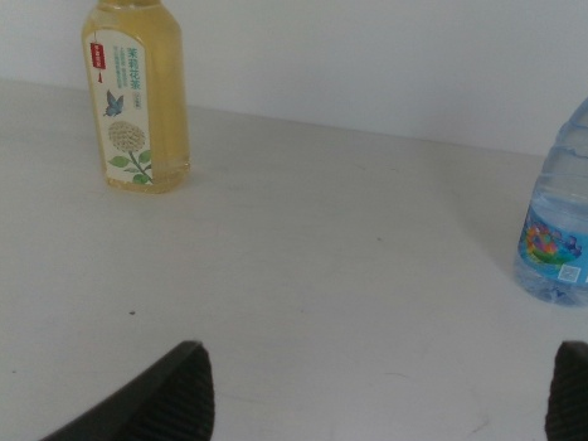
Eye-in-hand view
How far away along the pointing direction is the bottle at (583, 207) from the gripper fingertips? Answer in inches.
approx. 9.6 inches
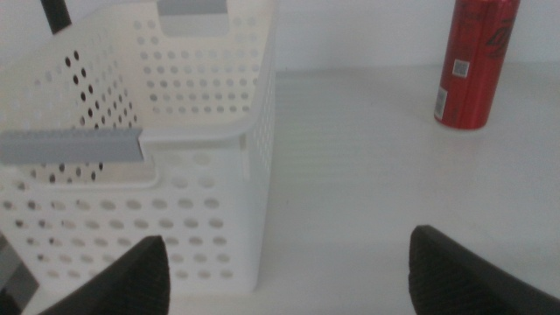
How far away along the pointing direction is the red soda can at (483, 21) from the gripper fingertips? Answer in inches.
approx. 11.2 inches
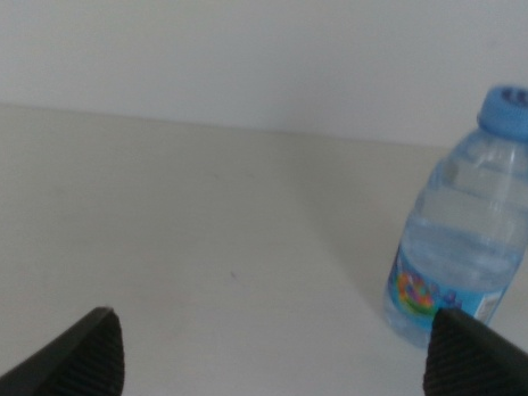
How far away along the pointing direction is the bottle from the gripper fingertips? Answer in inches.
approx. 5.8 inches
